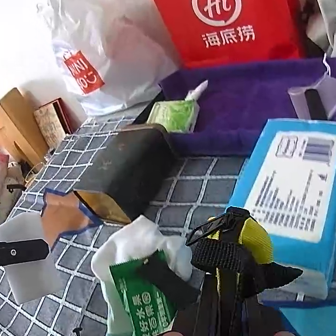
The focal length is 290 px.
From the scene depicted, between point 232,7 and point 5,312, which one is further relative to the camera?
point 232,7

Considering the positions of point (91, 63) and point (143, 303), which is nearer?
point (143, 303)

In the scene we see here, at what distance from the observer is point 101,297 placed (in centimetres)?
27.9

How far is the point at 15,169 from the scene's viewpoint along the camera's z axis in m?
1.210

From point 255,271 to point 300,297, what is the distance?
12.1 centimetres

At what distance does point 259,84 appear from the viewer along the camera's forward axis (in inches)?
17.89

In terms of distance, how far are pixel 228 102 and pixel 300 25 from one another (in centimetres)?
19.3

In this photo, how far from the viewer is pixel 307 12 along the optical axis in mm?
419

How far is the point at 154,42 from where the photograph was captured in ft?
1.782

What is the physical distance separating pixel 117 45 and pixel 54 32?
13.9 cm

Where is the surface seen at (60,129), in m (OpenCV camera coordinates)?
(-0.393, -0.146, 0.975)

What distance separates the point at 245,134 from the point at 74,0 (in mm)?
399

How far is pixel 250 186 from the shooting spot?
0.226 m

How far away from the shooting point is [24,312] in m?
0.317

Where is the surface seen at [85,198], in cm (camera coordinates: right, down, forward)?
(-10.6, 3.6, 35.0)

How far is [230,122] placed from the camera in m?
0.404

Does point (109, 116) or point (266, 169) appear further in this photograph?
point (109, 116)

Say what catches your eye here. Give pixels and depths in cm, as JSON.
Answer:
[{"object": "blue tissue pack", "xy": [296, 192], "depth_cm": 20.1}, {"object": "small yellow pouch", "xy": [257, 241], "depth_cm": 12.2}, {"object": "white glove", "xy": [139, 243], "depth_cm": 27.4}, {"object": "green packet", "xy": [139, 312], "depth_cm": 22.9}]
